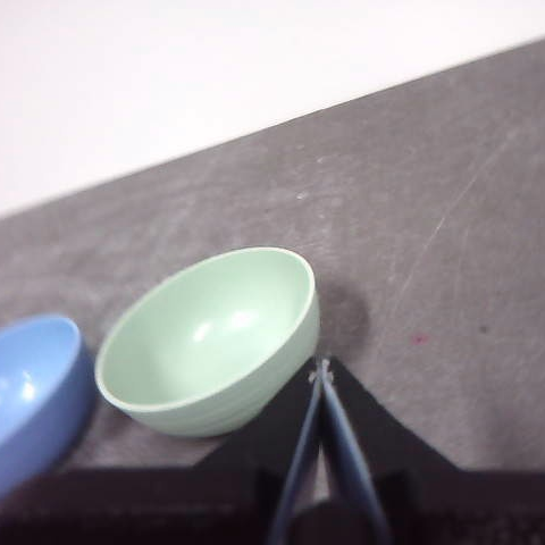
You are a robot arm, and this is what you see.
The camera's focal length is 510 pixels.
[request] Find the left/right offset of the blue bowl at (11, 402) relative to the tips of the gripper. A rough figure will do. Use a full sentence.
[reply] The lateral shift required before the jaws line up with the blue bowl at (11, 402) is 0.23 m left.
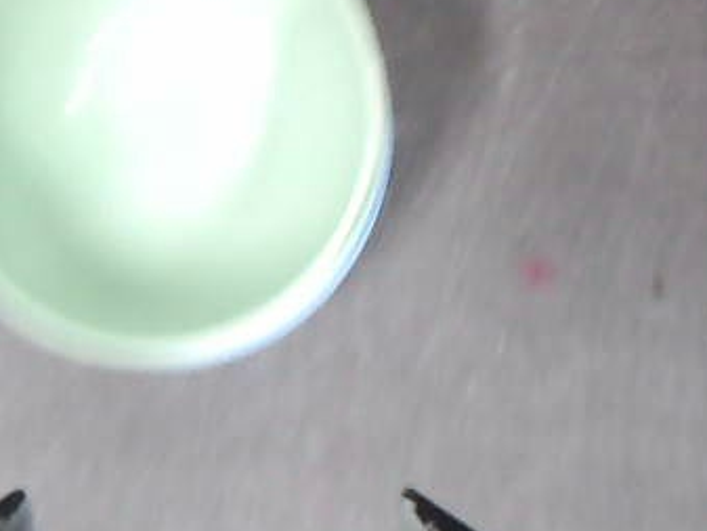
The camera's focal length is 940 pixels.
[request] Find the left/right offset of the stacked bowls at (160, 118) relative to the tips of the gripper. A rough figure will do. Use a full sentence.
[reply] The lateral shift required before the jaws line up with the stacked bowls at (160, 118) is 0.02 m left.
